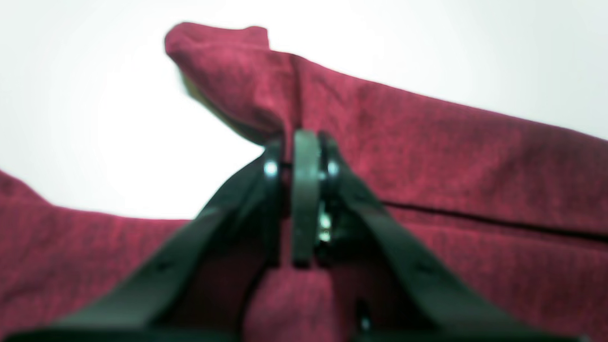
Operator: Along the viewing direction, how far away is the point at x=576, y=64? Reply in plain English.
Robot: The camera sees the point at x=576, y=64 at a depth of 16 cm.
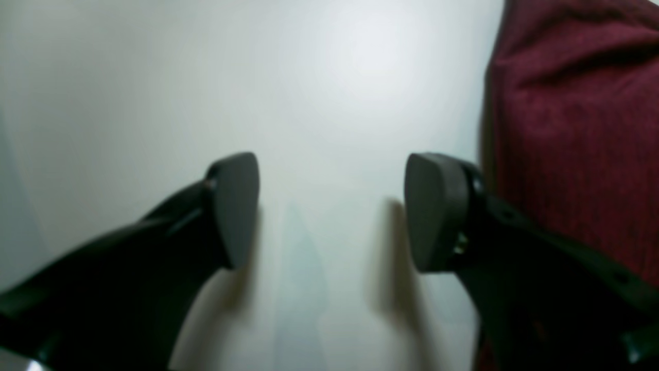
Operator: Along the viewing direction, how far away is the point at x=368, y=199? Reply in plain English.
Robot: The camera sees the point at x=368, y=199 at a depth of 13 cm.
